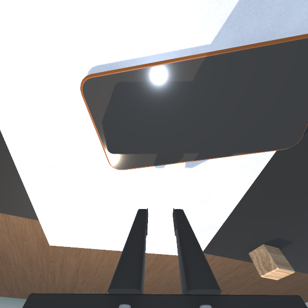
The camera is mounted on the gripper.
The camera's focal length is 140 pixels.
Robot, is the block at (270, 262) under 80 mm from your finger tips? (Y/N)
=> N
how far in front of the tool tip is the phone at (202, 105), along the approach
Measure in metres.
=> 0.03 m
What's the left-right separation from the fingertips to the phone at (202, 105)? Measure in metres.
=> Right 0.03 m
